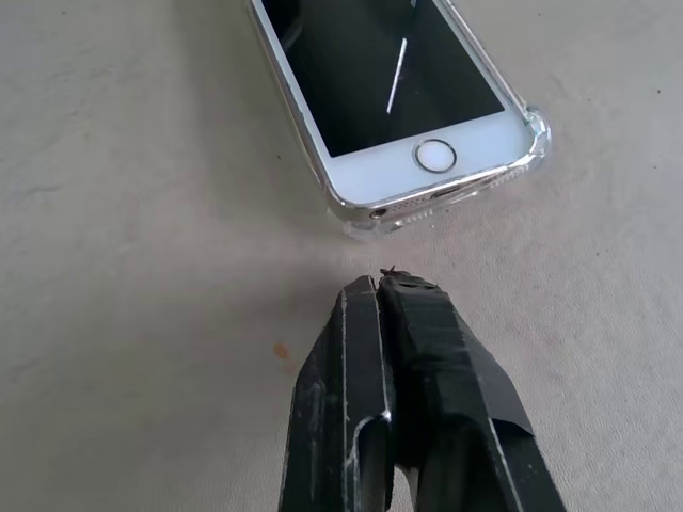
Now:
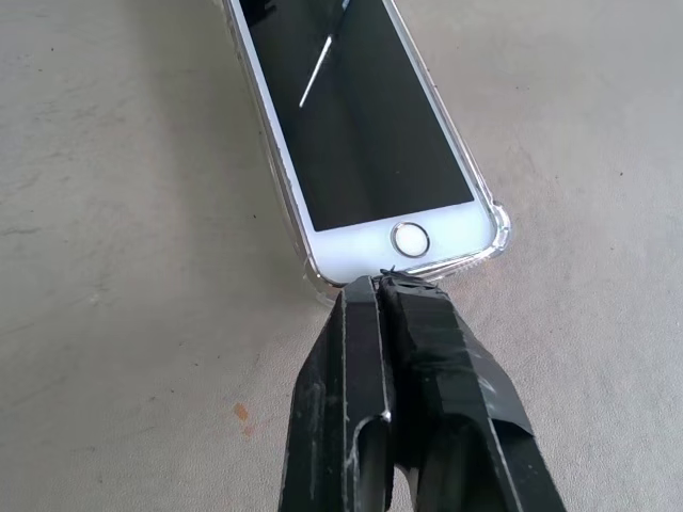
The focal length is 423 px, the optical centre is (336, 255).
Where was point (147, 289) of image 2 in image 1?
[176, 237]
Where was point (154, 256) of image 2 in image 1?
[179, 204]
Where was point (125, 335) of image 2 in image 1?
[157, 283]
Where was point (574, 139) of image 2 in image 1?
[605, 60]
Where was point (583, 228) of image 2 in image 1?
[622, 149]
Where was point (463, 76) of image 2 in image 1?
[481, 6]
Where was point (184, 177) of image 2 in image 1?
[203, 126]
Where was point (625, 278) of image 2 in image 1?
[673, 197]
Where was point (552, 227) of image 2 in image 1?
[589, 150]
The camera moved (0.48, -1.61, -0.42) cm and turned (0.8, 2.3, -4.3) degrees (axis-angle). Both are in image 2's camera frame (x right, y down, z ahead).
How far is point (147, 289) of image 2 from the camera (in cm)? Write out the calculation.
Match in image 1: (176, 237)
Lens distortion: small
Corrected for the turn = (176, 237) rotated by (-0.8, -2.3, 4.3) degrees = (158, 230)
Shift in y = 230 - 289 = -59 px
Pixels from centre = 230 - 255 = -25 px
Depth = (focal length × move down - pixels from centre × move ahead) / shift = (423 × (-1.61) - (-25) × (-0.42)) / (-59) = (-681.03 - 10.5) / (-59) = -691.53 / (-59) = 11.7 cm
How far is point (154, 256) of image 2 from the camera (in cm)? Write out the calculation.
Match in image 1: (179, 204)
Lens distortion: small
Corrected for the turn = (179, 204) rotated by (-0.8, -2.3, 4.3) degrees = (164, 197)
Shift in y = 197 - 256 = -59 px
Pixels from centre = 197 - 255 = -58 px
Depth = (focal length × move down - pixels from centre × move ahead) / shift = (423 × (-1.61) - (-58) × (-0.42)) / (-59) = (-681.03 - 24.36) / (-59) = -705.39 / (-59) = 12.0 cm
